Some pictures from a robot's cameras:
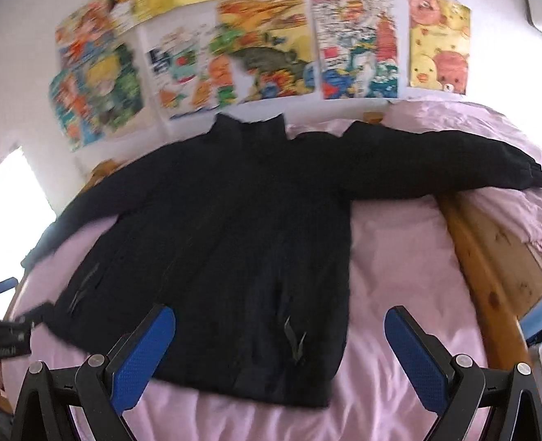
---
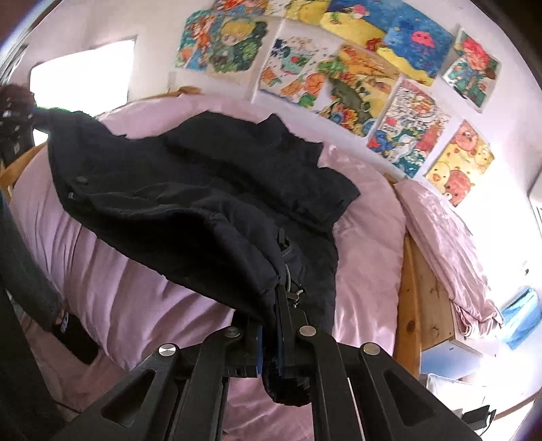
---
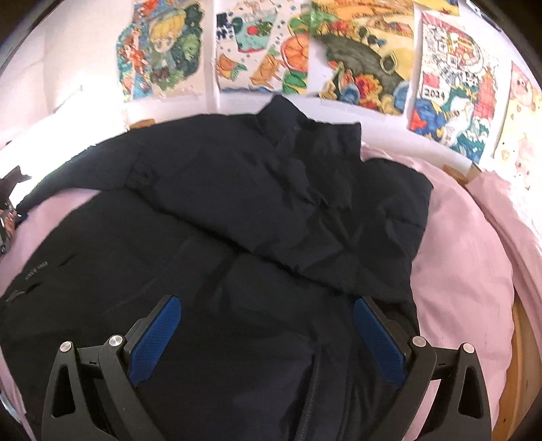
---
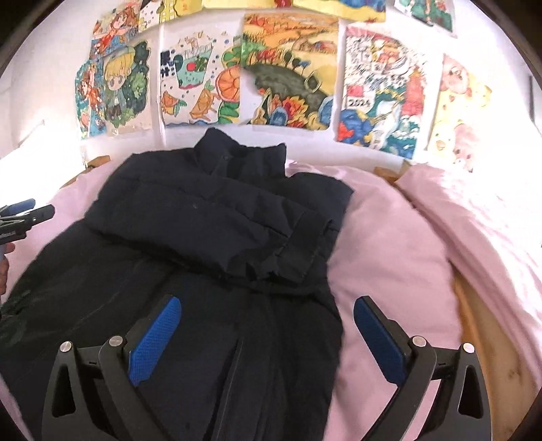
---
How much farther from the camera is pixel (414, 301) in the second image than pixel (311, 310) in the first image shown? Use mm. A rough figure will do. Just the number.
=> 55
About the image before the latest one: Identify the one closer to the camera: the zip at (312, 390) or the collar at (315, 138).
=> zip
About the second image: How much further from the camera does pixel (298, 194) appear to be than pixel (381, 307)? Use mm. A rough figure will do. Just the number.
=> 82
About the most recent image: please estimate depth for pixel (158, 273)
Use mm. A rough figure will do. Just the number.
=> 258
